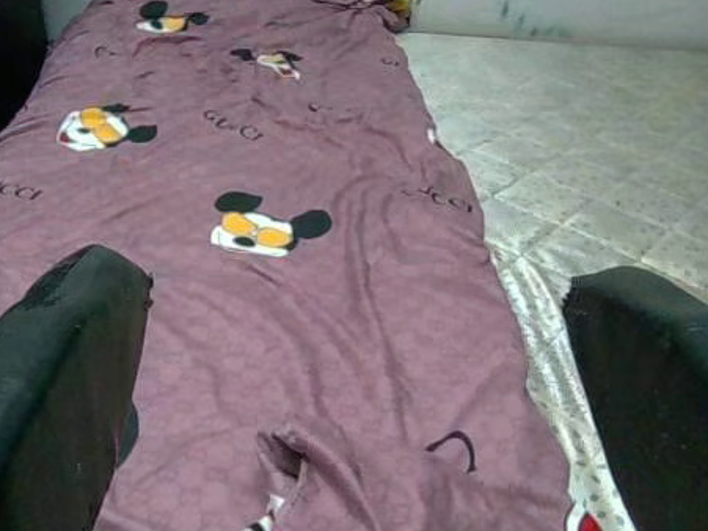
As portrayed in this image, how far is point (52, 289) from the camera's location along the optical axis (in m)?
0.076

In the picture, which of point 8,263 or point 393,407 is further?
point 8,263

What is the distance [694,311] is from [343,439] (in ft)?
1.187

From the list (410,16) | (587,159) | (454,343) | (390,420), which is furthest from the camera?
(410,16)

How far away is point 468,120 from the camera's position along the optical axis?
103.9 cm

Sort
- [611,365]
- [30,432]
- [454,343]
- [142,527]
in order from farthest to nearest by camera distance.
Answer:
[454,343], [142,527], [611,365], [30,432]

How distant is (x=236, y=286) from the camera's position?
0.627 m

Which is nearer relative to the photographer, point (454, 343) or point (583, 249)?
point (454, 343)

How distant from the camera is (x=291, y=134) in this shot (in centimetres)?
89.0

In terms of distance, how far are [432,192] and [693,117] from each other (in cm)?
61.1

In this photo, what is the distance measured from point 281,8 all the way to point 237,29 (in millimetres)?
122

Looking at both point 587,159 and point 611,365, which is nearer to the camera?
point 611,365

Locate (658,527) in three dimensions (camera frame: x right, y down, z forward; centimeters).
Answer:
(3.8, 3.2, 8.3)

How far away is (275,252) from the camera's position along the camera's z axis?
68.4 centimetres

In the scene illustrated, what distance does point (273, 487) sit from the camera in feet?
1.494

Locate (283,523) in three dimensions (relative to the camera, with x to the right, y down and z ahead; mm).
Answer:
(-41, 147, 363)

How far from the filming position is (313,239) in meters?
0.708

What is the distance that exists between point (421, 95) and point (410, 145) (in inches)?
8.97

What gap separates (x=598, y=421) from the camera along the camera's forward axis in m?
0.099

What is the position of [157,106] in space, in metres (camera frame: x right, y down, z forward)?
(-0.288, -0.234, 0.919)

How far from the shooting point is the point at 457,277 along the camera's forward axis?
669 mm

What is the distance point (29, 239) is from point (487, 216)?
537mm

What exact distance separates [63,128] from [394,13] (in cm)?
73.6
